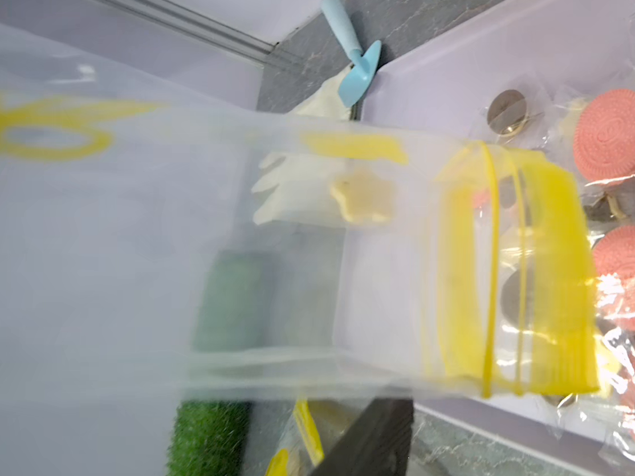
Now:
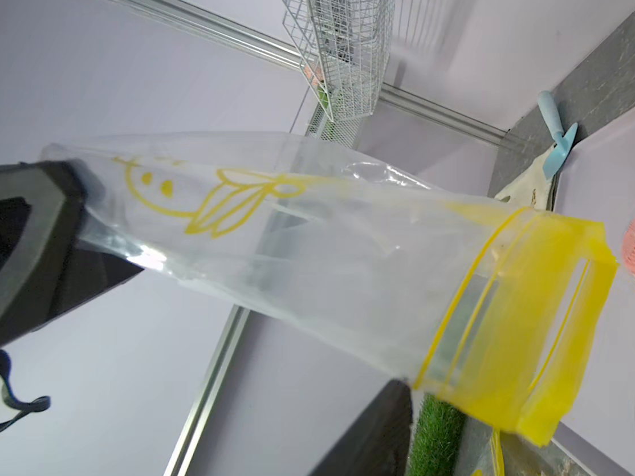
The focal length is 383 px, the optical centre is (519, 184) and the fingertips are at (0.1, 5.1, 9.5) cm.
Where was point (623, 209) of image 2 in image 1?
[447, 140]
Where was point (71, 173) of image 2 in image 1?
out of view
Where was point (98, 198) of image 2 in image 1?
out of view
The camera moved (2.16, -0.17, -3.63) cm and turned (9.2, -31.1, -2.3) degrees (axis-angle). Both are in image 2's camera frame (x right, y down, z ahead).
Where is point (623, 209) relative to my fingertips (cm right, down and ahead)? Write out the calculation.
In image 1: (447, 140)
Lens distortion: small
Without the rotation = (447, 140) rotated by (-9.2, 31.1, 2.3) degrees = (663, 204)
Parallax in x = 663 - 623 = 40 px
Pixels from centre = 663 - 519 = 144 px
Depth = (focal length * move right - pixels from centre * move ahead) / parallax = (383 * 2.16 - 144 * (-3.63)) / 40 = (827.28 - (-522.72)) / 40 = 1350 / 40 = 33.8 cm
Right of the camera: about 9.1 cm
Down from the camera: about 2.0 cm
Offset = (right, down, depth) - fingertips = (9.1, 2.0, 33.8) - (0.1, 5.1, 9.5) = (9.0, -3.1, 24.3) cm
Between the fingers? no
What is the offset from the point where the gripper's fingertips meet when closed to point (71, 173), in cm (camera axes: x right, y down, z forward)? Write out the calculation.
In image 1: out of view, so can't triangulate
Depth by eye: about 15.4 cm
Right of the camera = (x - centre x) * depth / focal length = (71 - 519) * 15.4 / 383 = -18.0 cm
Down from the camera = (y - centre y) * depth / focal length = (173 - 184) * 15.4 / 383 = -0.4 cm
Offset = (right, down, depth) - fingertips = (-18.0, -0.4, 15.4) - (0.1, 5.1, 9.5) = (-18.1, -5.5, 5.9) cm
Between the fingers? no
